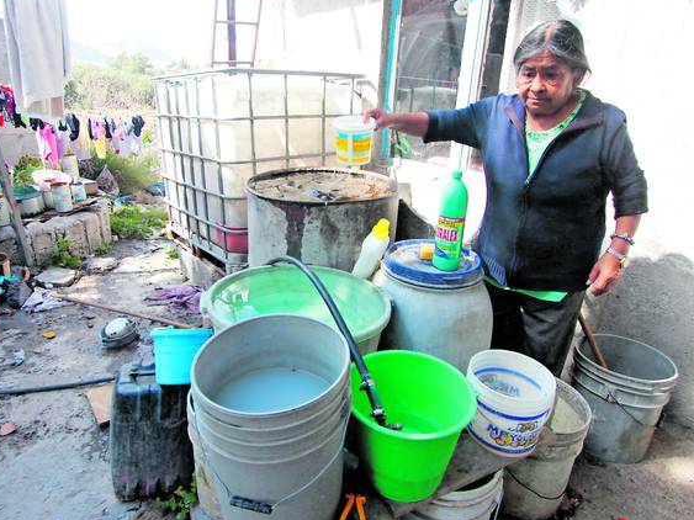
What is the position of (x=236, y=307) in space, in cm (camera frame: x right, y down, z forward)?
(-53, 22, 199)

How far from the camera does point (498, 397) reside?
1556mm

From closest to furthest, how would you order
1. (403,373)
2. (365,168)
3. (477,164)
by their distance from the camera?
(403,373)
(477,164)
(365,168)

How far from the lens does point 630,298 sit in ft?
9.54

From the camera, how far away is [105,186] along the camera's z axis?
8040 millimetres

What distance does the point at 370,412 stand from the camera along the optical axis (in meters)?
1.50

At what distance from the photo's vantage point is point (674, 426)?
2.87m

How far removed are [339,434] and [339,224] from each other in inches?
65.5

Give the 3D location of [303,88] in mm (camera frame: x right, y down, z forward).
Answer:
(-404, -1592, 3841)

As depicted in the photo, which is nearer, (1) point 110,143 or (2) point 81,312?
(2) point 81,312

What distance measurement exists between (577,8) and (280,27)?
3954 mm

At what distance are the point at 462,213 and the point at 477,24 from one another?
2.05m

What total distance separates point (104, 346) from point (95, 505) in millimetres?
1786

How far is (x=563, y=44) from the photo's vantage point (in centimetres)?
182

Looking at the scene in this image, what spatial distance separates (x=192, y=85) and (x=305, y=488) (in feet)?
12.2

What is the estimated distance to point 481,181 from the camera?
3.36 m

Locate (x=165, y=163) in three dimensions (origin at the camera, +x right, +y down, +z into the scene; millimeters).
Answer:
(-2195, -1173, 4946)

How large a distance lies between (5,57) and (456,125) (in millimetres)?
7291

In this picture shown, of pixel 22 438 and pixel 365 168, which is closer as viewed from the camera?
pixel 22 438

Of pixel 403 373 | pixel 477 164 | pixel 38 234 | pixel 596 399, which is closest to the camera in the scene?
pixel 403 373

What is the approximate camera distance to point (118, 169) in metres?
8.65

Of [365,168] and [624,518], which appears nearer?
[624,518]

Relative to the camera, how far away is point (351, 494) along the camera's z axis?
1458 mm
